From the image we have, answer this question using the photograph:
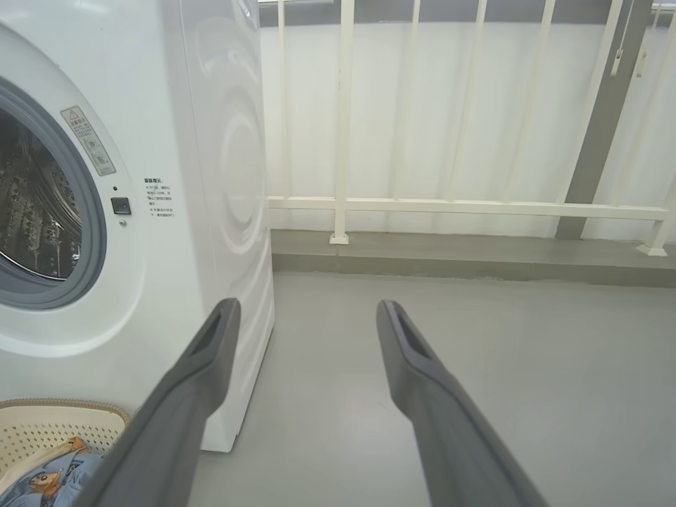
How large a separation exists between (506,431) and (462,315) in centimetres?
42.6

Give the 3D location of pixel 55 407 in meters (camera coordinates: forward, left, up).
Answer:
(0.507, 0.478, -0.259)

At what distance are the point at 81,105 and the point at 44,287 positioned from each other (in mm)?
318

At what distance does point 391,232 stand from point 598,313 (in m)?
0.755

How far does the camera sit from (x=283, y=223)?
4.828 ft

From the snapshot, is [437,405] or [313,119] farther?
[313,119]

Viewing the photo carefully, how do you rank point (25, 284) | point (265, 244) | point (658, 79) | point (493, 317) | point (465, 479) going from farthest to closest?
point (658, 79), point (493, 317), point (265, 244), point (25, 284), point (465, 479)

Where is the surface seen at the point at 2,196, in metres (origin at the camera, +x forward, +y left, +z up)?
(0.659, 0.719, 0.126)

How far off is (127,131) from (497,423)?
0.800 m

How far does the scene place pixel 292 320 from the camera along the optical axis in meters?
1.015

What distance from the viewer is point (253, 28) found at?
66.7cm

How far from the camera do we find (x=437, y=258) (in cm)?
128.8

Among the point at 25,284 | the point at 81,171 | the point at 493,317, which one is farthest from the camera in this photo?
the point at 493,317

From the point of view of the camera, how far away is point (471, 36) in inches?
48.25

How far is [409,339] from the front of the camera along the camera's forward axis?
9.5 cm

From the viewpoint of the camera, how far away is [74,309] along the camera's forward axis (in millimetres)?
478

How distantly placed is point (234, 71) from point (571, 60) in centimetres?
118.8

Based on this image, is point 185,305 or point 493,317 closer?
point 185,305

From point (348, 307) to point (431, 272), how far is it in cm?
38.4

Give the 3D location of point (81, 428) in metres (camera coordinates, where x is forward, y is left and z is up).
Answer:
(0.519, 0.441, -0.300)

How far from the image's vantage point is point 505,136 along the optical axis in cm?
132.0

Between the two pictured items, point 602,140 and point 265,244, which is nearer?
point 265,244

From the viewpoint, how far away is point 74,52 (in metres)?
0.335
